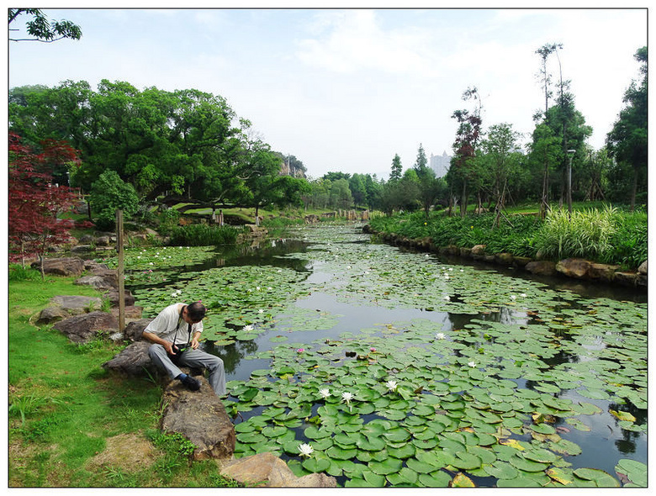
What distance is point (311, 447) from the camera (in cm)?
267

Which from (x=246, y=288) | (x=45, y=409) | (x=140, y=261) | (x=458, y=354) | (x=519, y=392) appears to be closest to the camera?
(x=45, y=409)

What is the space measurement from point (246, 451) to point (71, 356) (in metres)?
2.51

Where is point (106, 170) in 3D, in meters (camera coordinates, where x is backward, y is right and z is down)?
(-20.02, -12.14, -4.26)

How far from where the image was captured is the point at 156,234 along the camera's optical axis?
19781 millimetres

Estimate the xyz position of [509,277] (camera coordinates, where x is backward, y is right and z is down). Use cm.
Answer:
(-937, 465, 77)

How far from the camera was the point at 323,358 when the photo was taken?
4391 mm

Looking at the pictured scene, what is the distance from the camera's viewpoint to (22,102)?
4369 centimetres

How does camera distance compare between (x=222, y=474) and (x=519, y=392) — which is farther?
(x=519, y=392)

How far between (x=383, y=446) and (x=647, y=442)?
215cm

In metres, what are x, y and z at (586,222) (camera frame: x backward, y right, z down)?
(-9.62, 6.81, -0.68)

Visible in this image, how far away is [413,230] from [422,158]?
4844 centimetres

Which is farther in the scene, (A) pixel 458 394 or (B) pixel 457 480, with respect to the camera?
(A) pixel 458 394

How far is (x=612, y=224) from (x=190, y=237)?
16931 mm

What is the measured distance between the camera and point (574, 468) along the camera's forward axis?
8.32ft

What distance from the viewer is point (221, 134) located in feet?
80.5

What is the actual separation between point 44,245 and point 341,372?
6804mm

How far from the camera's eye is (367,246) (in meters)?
18.3

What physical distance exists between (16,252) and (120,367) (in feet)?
19.3

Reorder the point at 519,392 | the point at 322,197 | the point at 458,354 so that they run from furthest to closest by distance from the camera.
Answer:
the point at 322,197, the point at 458,354, the point at 519,392

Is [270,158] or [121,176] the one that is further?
[270,158]

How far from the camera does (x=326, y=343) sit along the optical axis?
4.95 meters

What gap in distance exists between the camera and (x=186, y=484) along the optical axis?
2.13 m
